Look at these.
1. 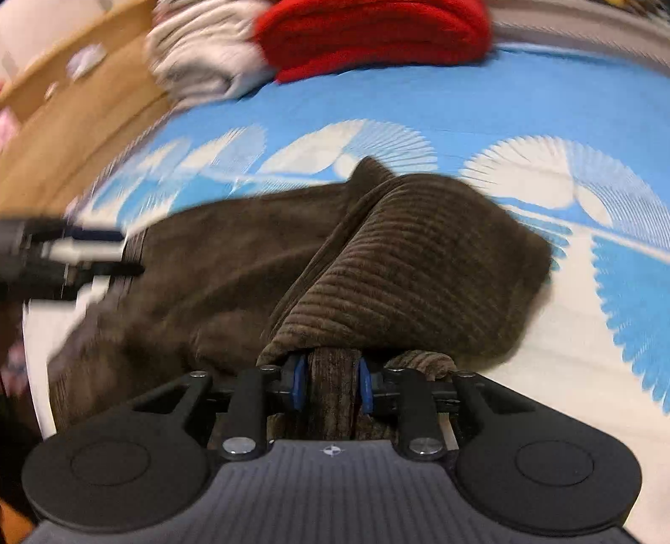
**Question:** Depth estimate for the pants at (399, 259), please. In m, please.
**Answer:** 0.141 m

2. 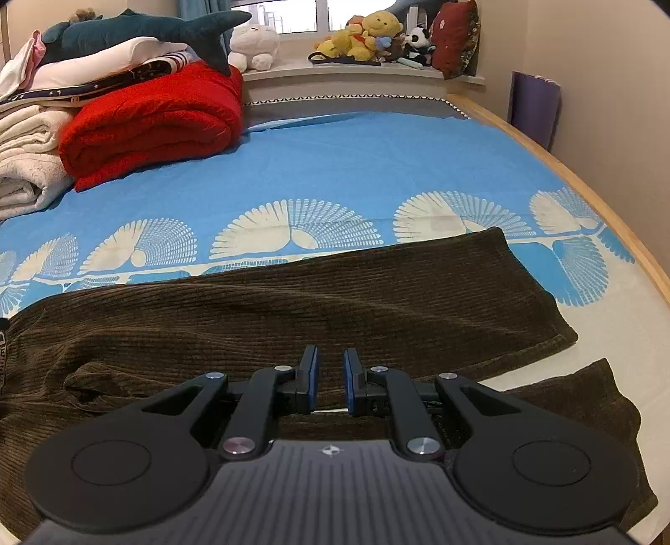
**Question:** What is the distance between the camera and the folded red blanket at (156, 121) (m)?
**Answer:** 0.658 m

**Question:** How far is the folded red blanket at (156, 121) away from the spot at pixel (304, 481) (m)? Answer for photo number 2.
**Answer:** 0.903 m

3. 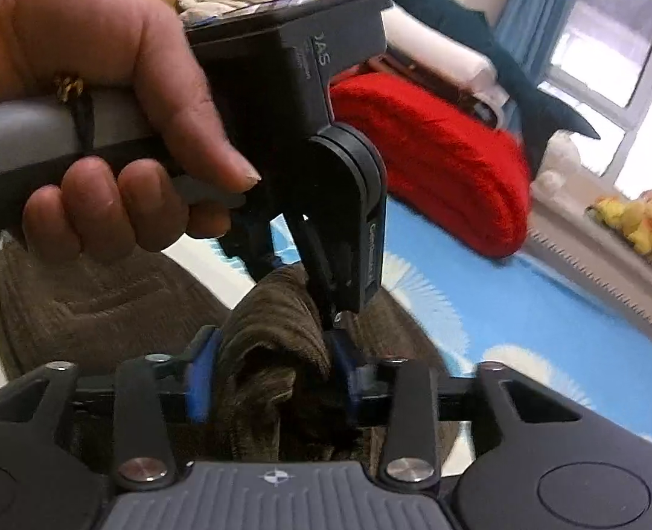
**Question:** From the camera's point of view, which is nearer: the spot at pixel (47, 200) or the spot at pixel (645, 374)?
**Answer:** the spot at pixel (47, 200)

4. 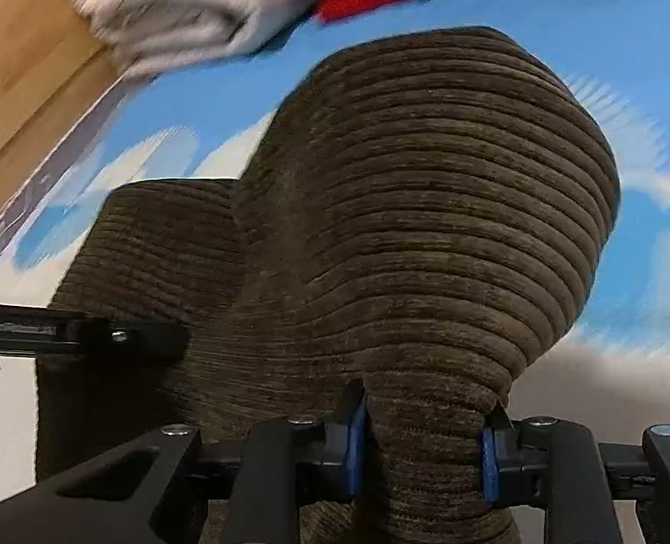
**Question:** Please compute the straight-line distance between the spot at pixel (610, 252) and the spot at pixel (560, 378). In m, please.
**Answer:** 0.113 m

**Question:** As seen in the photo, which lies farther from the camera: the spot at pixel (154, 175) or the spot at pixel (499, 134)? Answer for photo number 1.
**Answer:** the spot at pixel (154, 175)

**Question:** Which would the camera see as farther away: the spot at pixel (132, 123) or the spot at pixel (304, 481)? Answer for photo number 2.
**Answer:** the spot at pixel (132, 123)

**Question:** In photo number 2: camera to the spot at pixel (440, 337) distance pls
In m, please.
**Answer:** 0.356 m

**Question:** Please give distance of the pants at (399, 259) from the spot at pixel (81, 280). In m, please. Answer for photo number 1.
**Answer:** 0.233 m

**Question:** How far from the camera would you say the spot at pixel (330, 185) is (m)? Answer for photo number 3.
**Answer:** 0.181 m

